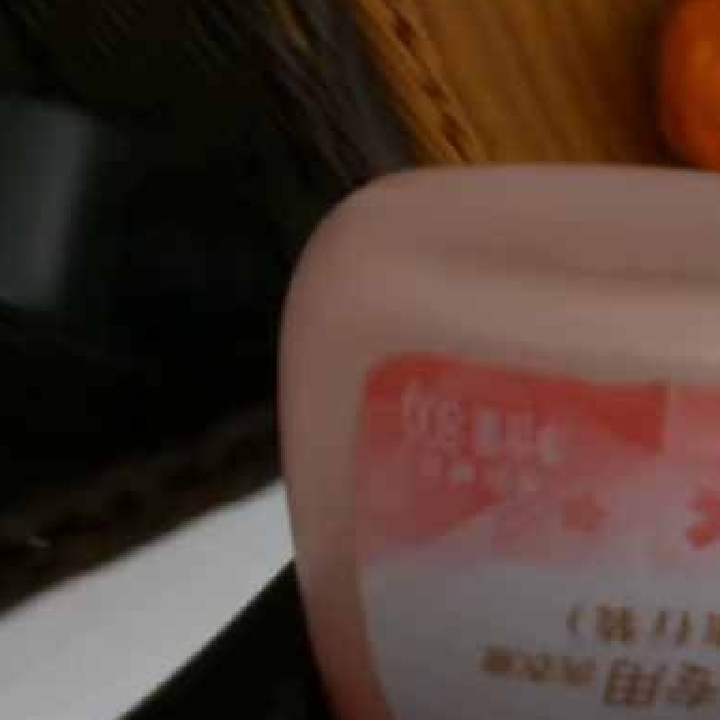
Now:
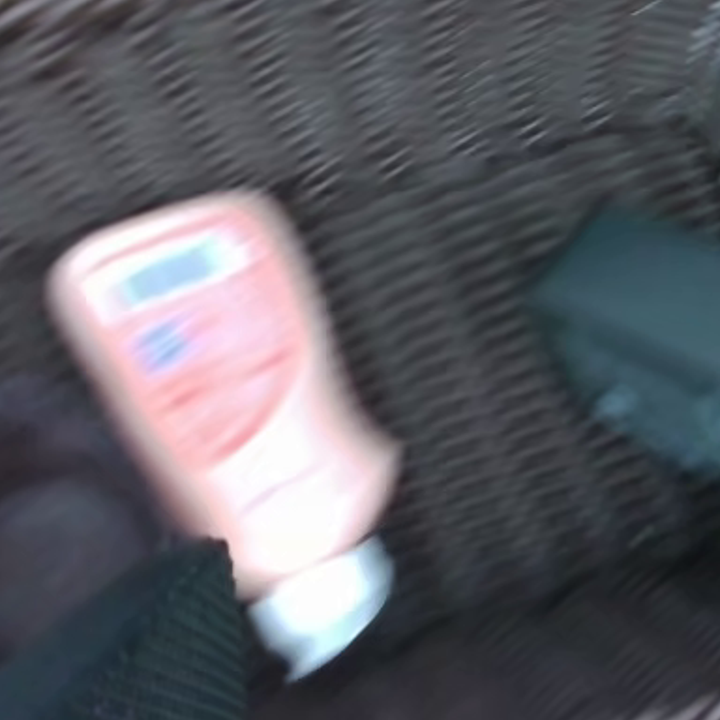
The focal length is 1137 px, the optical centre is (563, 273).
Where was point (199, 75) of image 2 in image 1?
out of view
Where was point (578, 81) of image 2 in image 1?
out of view
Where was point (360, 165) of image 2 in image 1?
out of view
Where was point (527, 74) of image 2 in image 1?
out of view
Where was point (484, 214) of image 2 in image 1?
out of view
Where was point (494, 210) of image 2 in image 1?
out of view
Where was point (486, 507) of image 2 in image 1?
out of view
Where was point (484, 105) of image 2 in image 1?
out of view
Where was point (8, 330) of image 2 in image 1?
out of view
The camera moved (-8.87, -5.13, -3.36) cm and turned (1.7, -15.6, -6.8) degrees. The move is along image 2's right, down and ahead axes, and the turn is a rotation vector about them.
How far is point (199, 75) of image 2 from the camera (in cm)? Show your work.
Same point in image 1: out of view, so can't triangulate
Depth ≈ 31.3 cm
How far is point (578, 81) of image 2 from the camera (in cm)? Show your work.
Same point in image 1: out of view, so can't triangulate
Depth ≈ 37.3 cm
